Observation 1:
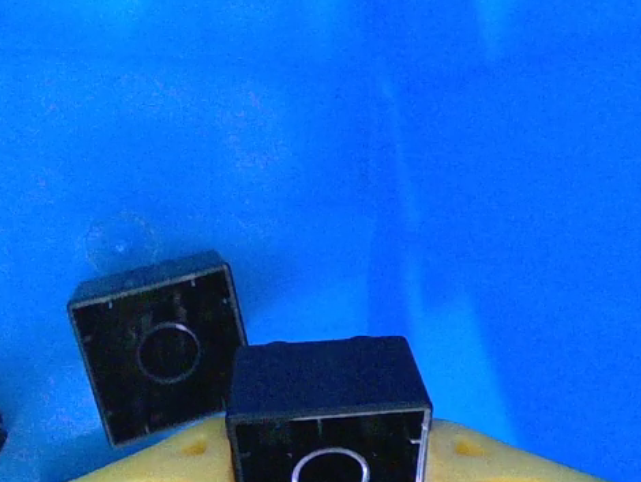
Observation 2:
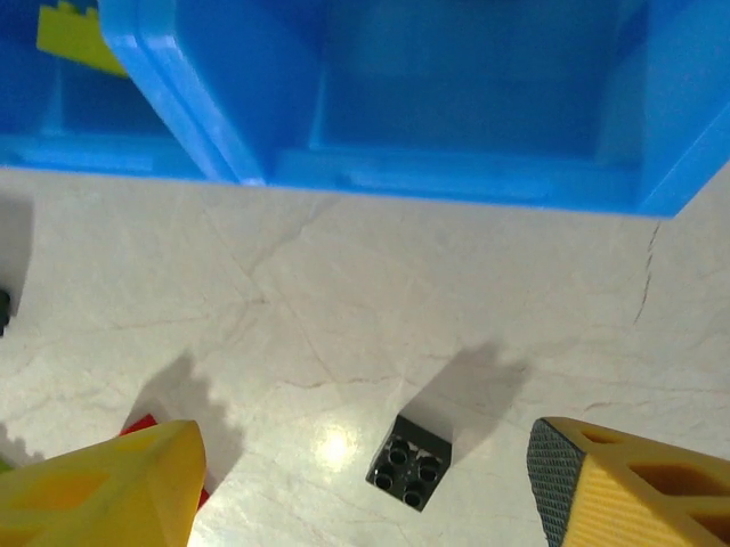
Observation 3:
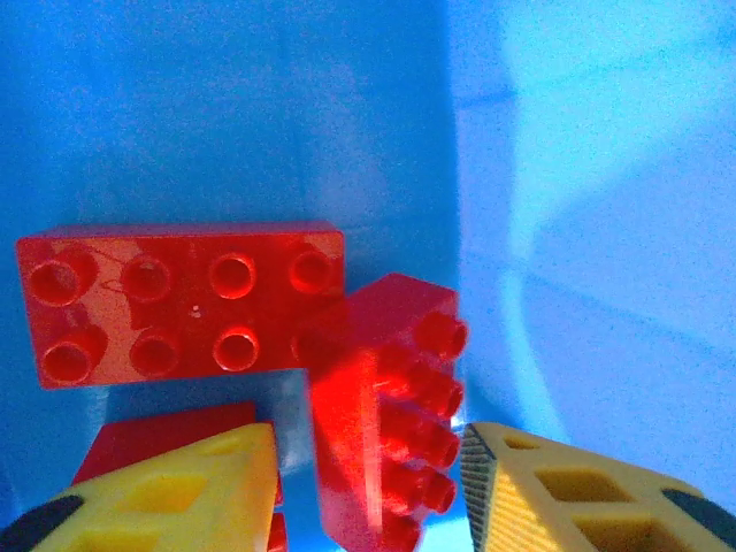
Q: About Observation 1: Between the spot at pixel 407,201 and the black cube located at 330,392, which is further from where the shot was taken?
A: the spot at pixel 407,201
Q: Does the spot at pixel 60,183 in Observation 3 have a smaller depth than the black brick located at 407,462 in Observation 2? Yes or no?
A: yes
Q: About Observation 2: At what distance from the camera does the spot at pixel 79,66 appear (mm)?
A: 241 mm
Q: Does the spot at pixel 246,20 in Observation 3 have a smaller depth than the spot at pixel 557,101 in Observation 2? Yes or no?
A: yes
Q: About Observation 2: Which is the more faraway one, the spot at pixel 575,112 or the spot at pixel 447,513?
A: the spot at pixel 447,513
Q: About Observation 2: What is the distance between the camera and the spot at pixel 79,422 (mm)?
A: 287 mm
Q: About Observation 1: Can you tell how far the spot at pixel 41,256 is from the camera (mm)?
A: 120 mm
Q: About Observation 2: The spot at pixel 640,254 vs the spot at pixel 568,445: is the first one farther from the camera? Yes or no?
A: yes
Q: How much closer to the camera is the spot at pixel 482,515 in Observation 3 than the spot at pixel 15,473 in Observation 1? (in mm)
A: 44 mm
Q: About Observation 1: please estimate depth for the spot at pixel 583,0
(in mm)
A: 77 mm
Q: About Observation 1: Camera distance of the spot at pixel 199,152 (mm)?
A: 127 mm
